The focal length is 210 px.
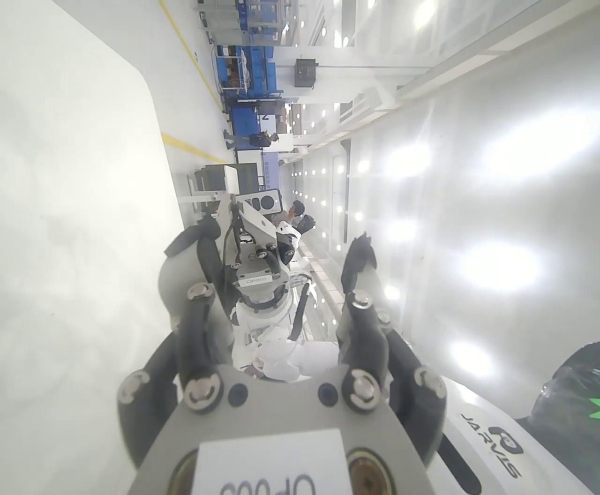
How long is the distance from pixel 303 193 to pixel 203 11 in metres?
4.327

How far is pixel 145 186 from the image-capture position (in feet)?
1.539

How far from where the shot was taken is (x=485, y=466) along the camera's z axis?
10.49 inches

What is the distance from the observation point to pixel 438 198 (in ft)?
12.856

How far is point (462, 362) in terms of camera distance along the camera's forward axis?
3.774 metres

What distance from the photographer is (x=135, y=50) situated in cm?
172.4

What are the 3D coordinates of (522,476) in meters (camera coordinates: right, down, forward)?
(0.288, 0.283, 0.256)

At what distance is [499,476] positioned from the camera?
10.10 inches

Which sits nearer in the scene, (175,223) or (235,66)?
(175,223)

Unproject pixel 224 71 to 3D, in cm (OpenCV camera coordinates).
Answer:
(-148.3, -406.4, 485.3)

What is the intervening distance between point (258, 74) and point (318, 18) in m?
1.805

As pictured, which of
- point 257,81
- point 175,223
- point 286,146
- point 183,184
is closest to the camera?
point 175,223

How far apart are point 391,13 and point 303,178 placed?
3.810 metres

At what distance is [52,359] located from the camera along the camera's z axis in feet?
0.773

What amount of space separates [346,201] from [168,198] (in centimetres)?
639.4

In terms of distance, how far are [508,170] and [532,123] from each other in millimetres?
588

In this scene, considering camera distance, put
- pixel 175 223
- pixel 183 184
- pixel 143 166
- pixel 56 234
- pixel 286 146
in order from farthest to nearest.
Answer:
pixel 286 146, pixel 183 184, pixel 175 223, pixel 143 166, pixel 56 234

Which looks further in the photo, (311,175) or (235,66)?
(311,175)

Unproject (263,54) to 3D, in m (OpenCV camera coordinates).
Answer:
(-0.559, -4.214, 4.601)

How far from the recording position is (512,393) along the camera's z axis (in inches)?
124.49

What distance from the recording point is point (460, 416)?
1.045 ft

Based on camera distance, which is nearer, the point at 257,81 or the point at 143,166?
the point at 143,166

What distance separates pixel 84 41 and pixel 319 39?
6.721m
